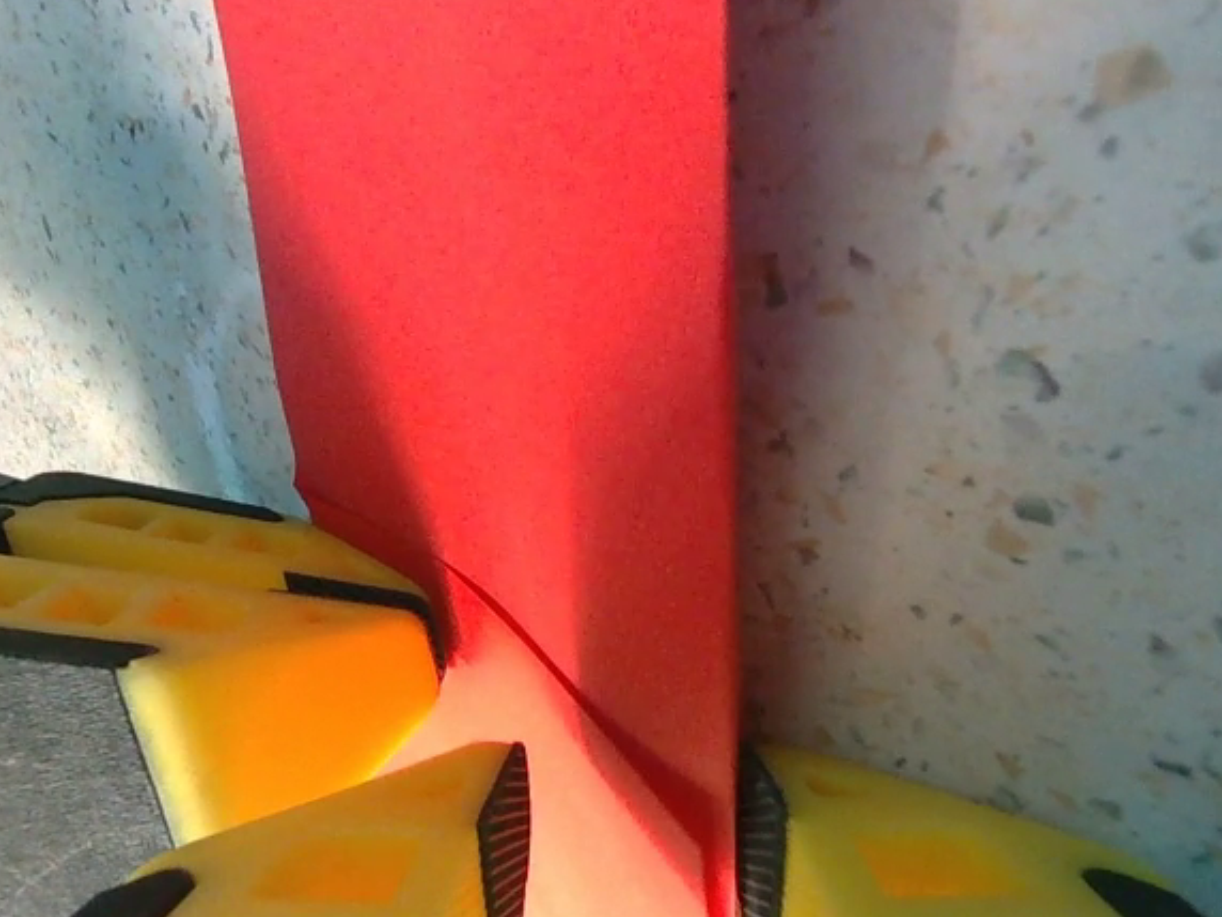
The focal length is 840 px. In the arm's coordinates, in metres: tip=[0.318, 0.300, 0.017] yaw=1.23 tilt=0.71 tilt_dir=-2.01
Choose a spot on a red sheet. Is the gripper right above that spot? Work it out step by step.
Red sheet: at (483, 133)
Going straight down, the gripper lands at: (641, 773)
Error right in the image ≈ -0.019 m
Error up in the image ≈ 0.068 m
Image right, in the arm's axes = (cos(yaw), sin(yaw)) = (cos(1.23), sin(1.23)) = (0.334, 0.942)
Image up, in the arm's axes = (-sin(yaw), cos(yaw)) = (-0.942, 0.334)
Move = error right × image right + error up × image up = -0.019 × (0.334, 0.942) + 0.068 × (-0.942, 0.334) = (-0.070, 0.005) m
Goal = tip + move = (0.318, 0.300) + (-0.070, 0.005) = (0.248, 0.305) m
Length of the move = √((-0.070)² + 0.005²) = 0.070 m
Lined up (within 0.02 m)? 0.070 ≥ 0.02, so no
